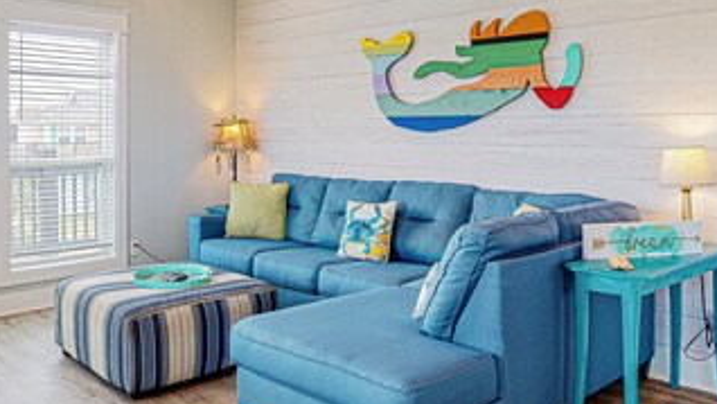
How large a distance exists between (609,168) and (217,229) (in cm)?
262

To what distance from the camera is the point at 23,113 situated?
179 inches

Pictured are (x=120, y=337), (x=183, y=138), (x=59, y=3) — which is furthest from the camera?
(x=183, y=138)

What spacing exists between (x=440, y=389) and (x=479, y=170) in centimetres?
237

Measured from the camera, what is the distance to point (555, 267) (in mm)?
2949

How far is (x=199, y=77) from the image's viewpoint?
5.68 m

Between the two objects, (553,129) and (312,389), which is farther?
(553,129)

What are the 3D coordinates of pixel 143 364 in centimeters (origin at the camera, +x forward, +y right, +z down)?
(327, -104, 78)

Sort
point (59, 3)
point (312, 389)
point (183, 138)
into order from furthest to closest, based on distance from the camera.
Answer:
1. point (183, 138)
2. point (59, 3)
3. point (312, 389)

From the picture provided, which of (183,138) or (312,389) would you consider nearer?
(312,389)

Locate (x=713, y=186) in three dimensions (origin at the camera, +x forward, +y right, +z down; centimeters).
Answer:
(374, 170, -10)

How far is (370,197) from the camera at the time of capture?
15.5 feet

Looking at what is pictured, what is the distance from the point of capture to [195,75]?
18.5 feet

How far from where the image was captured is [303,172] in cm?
558

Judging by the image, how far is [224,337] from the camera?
3586mm

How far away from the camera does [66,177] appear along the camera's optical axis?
4.90 metres

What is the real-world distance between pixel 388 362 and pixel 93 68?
365 cm

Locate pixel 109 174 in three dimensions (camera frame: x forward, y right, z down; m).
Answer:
(5.17, -1.96, -0.21)

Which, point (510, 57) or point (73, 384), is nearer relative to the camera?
point (73, 384)

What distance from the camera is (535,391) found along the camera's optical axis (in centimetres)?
289

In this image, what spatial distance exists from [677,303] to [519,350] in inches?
54.5

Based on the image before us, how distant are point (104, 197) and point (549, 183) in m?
3.21

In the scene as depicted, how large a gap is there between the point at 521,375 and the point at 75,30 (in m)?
3.88
